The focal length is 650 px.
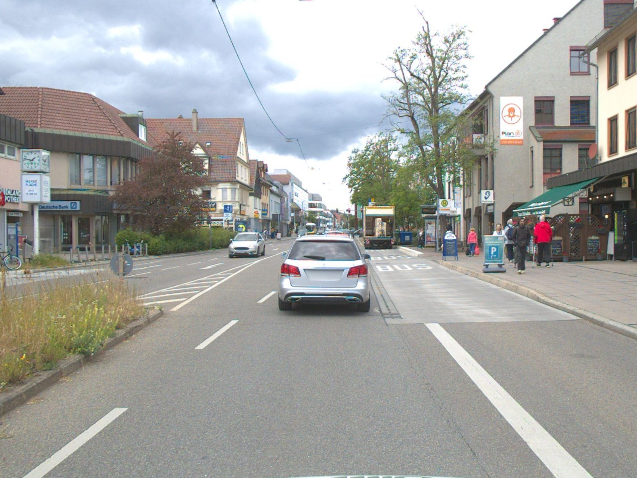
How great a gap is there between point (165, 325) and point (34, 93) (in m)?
44.5

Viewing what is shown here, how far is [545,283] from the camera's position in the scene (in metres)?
16.0

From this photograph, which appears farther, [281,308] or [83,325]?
[281,308]

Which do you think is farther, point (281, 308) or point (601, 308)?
point (281, 308)

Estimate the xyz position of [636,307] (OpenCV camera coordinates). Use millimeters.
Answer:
(5760, 1190, 11551)

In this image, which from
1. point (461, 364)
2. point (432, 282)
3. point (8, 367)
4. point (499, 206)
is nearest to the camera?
point (8, 367)

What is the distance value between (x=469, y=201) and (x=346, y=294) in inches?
1653

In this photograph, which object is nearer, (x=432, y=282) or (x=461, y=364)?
(x=461, y=364)

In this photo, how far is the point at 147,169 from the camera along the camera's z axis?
48.4 meters

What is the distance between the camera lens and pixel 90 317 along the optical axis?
27.3 feet

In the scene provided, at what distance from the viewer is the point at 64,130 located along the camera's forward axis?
47.8 m

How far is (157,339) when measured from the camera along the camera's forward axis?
941 centimetres

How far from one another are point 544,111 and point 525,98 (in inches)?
60.9

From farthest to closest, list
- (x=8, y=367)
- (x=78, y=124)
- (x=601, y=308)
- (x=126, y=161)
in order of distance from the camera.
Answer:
1. (x=126, y=161)
2. (x=78, y=124)
3. (x=601, y=308)
4. (x=8, y=367)

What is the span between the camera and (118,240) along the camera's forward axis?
43.5 m

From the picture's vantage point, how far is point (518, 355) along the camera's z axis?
8.20 metres

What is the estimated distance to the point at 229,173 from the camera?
7957cm

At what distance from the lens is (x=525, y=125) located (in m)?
42.2

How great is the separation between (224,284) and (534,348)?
1193 cm

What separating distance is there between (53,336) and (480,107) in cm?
4400

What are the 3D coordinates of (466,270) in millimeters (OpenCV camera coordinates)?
(5344, 1084, 23243)

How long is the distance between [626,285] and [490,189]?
2764 centimetres

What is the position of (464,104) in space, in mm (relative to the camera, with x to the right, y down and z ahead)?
(9464, -8308, 41670)
